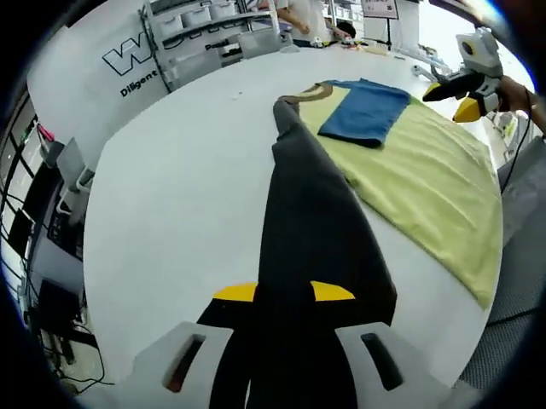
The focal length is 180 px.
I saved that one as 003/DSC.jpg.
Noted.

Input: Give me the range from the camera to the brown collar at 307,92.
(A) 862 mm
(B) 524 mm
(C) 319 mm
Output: C
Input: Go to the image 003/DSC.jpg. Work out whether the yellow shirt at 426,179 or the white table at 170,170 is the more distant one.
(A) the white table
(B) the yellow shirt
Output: A
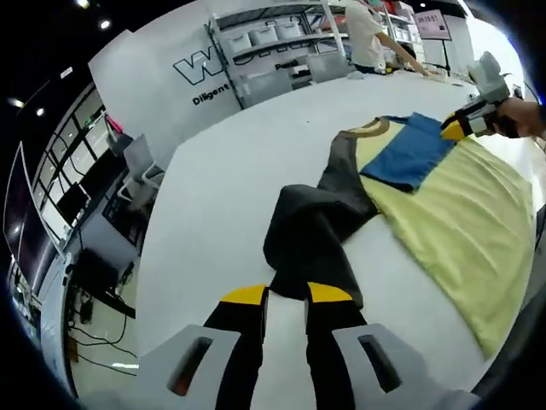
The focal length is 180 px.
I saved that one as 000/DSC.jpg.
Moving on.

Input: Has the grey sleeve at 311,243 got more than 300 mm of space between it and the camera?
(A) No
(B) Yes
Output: A
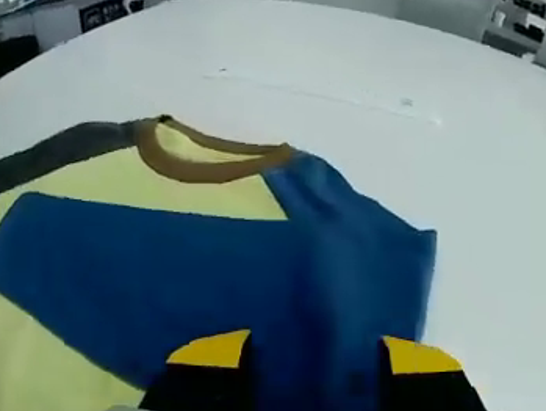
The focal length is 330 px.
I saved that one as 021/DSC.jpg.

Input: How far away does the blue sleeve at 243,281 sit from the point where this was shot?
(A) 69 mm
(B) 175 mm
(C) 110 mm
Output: B
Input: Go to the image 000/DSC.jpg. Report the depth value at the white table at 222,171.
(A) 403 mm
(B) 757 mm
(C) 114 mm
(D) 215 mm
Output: A
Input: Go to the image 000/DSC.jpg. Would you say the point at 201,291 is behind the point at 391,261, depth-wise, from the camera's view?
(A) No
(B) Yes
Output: B
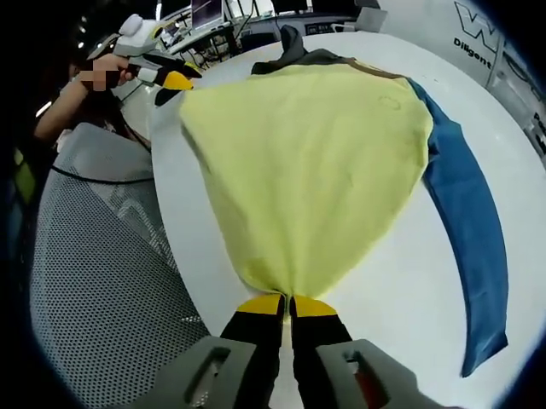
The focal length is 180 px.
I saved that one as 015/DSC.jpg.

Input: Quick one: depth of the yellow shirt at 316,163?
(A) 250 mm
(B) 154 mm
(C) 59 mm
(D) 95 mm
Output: B
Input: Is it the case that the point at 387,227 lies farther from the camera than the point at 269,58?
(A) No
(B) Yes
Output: A
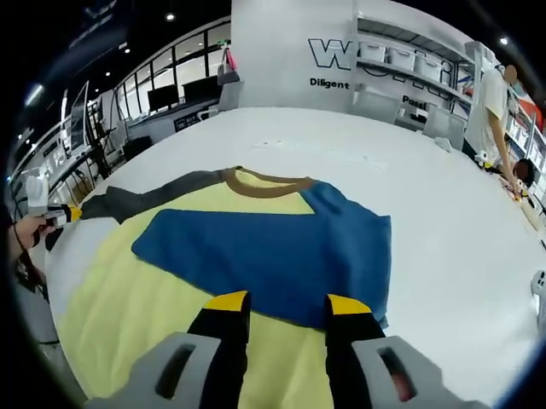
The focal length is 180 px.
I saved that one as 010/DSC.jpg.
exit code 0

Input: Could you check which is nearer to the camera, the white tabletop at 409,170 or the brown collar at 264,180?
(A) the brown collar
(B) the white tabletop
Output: A
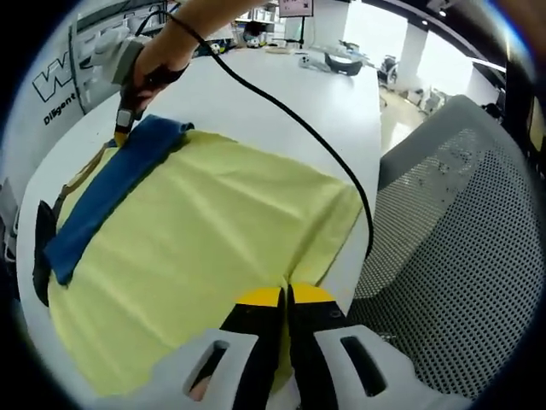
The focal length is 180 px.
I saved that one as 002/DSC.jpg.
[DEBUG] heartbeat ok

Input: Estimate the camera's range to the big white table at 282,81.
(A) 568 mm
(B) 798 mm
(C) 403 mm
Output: C
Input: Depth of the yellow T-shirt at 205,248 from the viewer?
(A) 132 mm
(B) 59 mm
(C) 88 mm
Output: A
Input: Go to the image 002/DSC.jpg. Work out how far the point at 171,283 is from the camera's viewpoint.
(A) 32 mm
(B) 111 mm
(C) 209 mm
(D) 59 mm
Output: B
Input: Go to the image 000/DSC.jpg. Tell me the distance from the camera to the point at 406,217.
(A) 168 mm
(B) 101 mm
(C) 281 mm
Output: A
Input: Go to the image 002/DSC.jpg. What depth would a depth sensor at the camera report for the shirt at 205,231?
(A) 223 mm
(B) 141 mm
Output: B
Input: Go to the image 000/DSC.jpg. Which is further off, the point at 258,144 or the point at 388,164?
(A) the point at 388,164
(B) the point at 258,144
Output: B
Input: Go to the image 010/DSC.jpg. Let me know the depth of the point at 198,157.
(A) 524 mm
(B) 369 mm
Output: B
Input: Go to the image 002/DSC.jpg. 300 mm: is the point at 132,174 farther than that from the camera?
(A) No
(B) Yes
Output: A
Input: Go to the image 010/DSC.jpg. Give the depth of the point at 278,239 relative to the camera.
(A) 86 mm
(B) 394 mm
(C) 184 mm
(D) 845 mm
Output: C
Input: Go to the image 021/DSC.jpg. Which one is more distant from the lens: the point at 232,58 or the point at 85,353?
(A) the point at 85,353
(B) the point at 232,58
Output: B
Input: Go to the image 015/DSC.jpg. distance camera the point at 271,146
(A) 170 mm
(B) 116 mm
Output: A
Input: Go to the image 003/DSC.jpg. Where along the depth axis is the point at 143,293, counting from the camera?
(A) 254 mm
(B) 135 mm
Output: B
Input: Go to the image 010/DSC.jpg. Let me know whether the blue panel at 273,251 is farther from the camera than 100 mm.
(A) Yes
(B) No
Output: A
